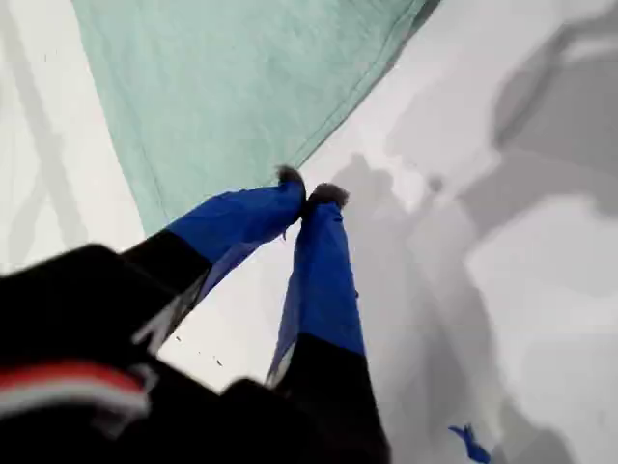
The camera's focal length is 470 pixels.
Operator: Could you work out the distance between the spot at (x=22, y=243) and the spot at (x=602, y=225)?
[A] 212 mm
[B] 112 mm
[C] 768 mm
[D] 404 mm
Robot: [D] 404 mm
Operator: Estimate, in the real 3D scene, the distance from the spot at (x=378, y=55) to the spot at (x=376, y=339).
[A] 97 mm
[B] 46 mm
Robot: [A] 97 mm
Operator: If I'm looking through this camera, how far away is the spot at (x=378, y=55)?
[A] 156 mm
[B] 98 mm
[C] 395 mm
[D] 249 mm
Robot: [A] 156 mm
